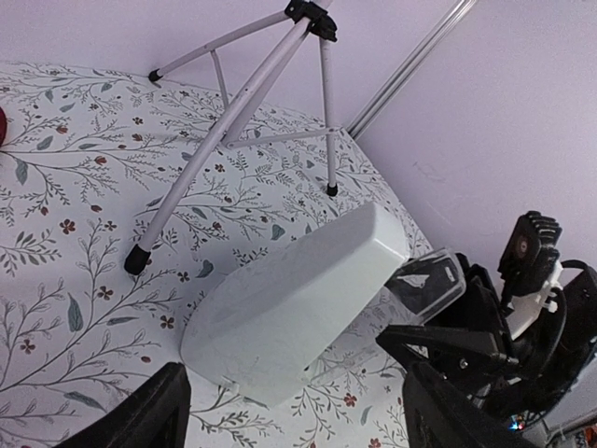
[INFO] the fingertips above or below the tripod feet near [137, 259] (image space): below
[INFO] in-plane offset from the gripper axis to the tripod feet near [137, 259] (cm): left: 14.4, then down: 5.7
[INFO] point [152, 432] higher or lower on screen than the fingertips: lower
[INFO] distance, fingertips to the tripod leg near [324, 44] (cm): 35.4
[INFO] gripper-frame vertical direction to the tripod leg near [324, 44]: up
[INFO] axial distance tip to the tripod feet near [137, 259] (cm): 15.9
